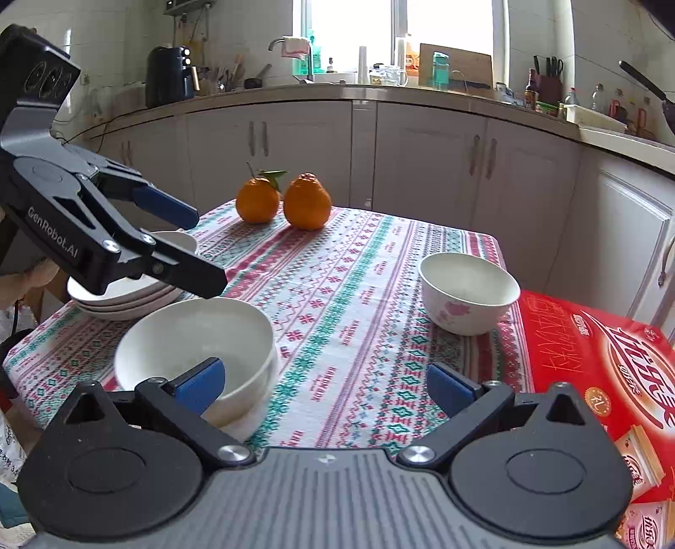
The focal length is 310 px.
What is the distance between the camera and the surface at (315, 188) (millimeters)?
Estimated at 482 mm.

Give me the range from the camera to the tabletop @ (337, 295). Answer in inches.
Looks like 14.3 in.

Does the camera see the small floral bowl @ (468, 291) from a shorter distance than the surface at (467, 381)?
Nope.

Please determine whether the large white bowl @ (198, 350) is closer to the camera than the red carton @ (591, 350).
Yep.

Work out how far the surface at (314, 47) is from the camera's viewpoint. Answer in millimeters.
1276 mm from the camera.

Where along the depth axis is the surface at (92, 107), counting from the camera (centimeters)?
Looks like 123.7 cm.

